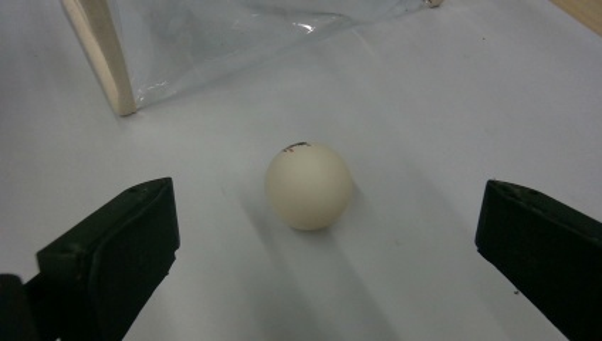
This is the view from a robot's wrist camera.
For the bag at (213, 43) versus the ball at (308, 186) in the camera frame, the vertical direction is up.
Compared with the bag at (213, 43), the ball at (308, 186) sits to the right in the photo.
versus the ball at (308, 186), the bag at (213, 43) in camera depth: farther
